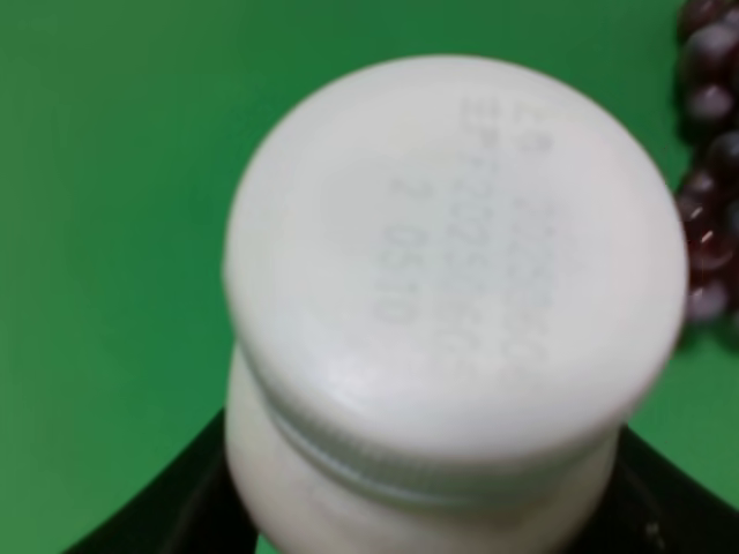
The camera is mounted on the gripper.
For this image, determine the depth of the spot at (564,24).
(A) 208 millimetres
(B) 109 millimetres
A

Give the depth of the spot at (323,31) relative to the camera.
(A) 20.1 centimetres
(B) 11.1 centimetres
A

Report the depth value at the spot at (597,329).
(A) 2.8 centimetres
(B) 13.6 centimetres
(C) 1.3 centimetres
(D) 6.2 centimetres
D

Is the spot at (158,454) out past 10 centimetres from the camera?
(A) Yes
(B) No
A

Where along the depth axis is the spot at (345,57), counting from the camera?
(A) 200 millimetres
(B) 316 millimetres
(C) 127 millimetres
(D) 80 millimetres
A

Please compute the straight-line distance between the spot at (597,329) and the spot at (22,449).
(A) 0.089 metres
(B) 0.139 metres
B

